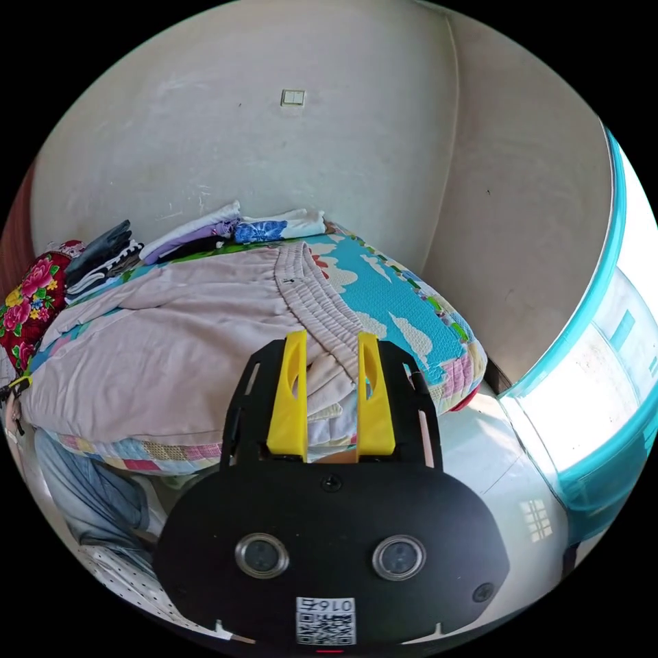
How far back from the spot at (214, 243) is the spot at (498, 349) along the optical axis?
0.435m
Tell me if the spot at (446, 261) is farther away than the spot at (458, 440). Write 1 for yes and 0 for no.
1
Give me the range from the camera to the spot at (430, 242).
1.695m
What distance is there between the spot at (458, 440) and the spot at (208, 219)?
1.966m
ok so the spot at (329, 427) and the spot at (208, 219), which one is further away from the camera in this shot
the spot at (208, 219)
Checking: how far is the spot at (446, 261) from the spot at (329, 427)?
1.905m
